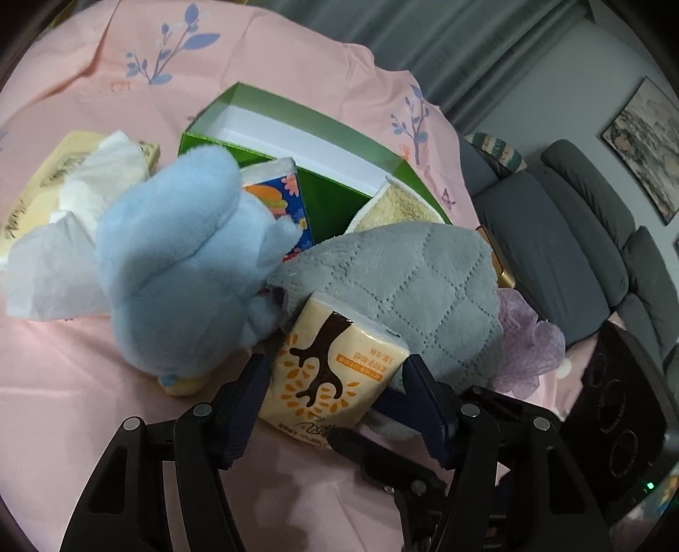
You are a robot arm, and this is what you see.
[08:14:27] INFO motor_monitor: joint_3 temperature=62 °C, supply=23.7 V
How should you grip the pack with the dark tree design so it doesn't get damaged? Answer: Close your jaws gently on its sides, because the soft wrapper can crush or tear.
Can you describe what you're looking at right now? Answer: I see my black gripper at a tissue pack on a pink cloth, among a blue plush toy, a grey quilted cloth and an open green box, with a dark sofa in the background.
Looking at this photo, is the blue plush toy at (178, 271) or the grey quilted cloth at (416, 280) farther from where the picture was taken? Answer: the grey quilted cloth
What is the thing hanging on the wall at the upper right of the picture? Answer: It is a framed picture.
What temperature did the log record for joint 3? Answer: 62 °C
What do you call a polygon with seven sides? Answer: A polygon with seven sides is called a heptagon.
